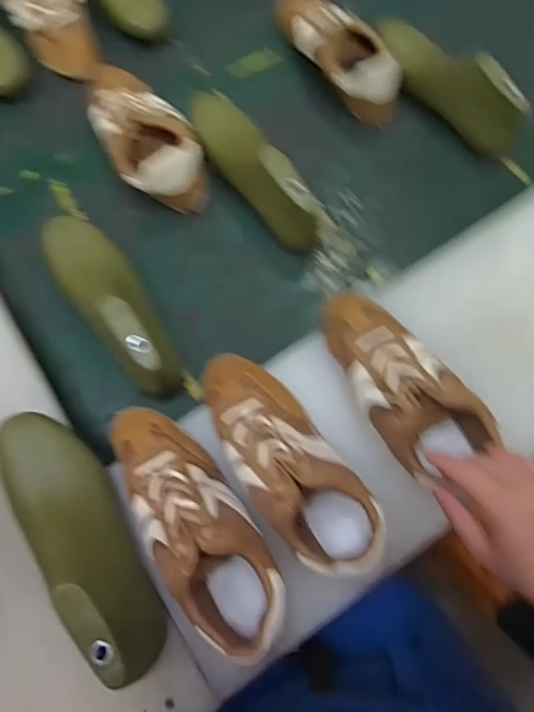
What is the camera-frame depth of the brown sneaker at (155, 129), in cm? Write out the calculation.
Opposite edges: (87, 95), (208, 194)
True size across the view ≈ 21.1 cm
Size in the image = √((208 - 87)² + (194 - 95)²) = 156 px
Focal length ≈ 480 px
Distance from the camera = focal length · true size / size in the image = 480 · 21.1 / 156 = 64.9 cm
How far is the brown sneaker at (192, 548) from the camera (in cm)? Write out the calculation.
Opposite edges: (123, 409), (263, 657)
True size across the view ≈ 26.3 cm
Size in the image = √((263 - 123)² + (657 - 409)²) = 285 px
Distance from the camera = focal length · true size / size in the image = 480 · 26.3 / 285 = 44.3 cm
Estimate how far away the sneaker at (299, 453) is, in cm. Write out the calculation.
Opposite edges: (206, 366), (370, 571)
True size across the view ≈ 25.5 cm
Size in the image = √((370 - 206)² + (571 - 366)²) = 263 px
Distance from the camera = focal length · true size / size in the image = 480 · 25.5 / 263 = 46.5 cm
